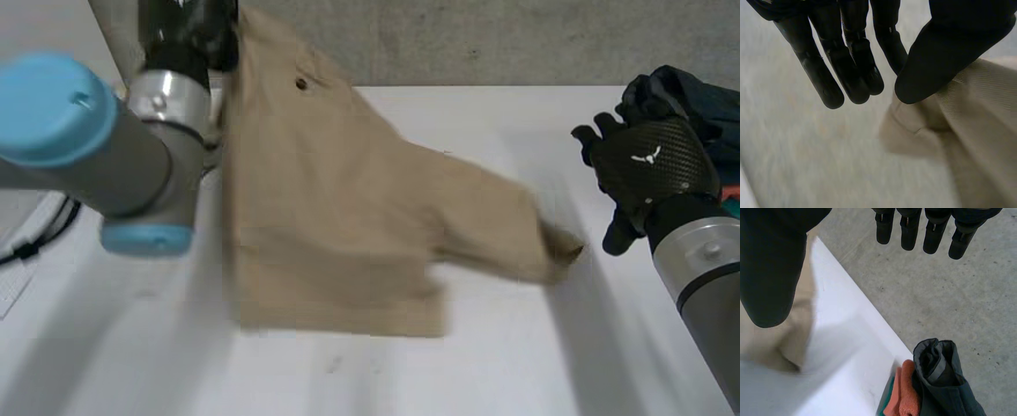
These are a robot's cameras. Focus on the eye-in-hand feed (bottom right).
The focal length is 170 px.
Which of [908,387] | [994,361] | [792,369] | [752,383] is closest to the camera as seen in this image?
[752,383]

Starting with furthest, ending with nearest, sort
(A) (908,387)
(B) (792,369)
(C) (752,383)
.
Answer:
(A) (908,387) → (B) (792,369) → (C) (752,383)

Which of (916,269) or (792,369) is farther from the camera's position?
(916,269)

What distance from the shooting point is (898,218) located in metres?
0.642

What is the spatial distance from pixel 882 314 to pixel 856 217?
411 mm

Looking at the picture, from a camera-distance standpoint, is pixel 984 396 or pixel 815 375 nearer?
pixel 815 375

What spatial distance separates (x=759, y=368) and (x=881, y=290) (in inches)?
21.43

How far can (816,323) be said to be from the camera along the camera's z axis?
35.6 cm

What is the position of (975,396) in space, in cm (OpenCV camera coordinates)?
(39.4, 34.4, 67.8)

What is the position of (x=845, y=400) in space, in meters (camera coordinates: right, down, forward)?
(-0.054, 0.153, 0.288)

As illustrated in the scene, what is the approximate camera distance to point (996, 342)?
0.623m

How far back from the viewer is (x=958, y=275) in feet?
2.034

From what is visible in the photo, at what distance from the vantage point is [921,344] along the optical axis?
0.425m

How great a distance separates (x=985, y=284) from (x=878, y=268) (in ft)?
1.315

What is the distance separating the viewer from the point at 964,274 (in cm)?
61.4

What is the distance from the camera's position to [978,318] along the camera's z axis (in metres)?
0.627

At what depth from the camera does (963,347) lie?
2.162 feet

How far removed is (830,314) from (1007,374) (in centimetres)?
68.1

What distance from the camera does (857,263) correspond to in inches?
28.24

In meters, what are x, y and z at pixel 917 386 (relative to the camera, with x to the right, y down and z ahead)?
(0.078, 0.146, 0.327)

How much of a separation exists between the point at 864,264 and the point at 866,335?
0.343m

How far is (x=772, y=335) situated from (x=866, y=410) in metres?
0.207

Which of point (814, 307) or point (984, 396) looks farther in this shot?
point (984, 396)
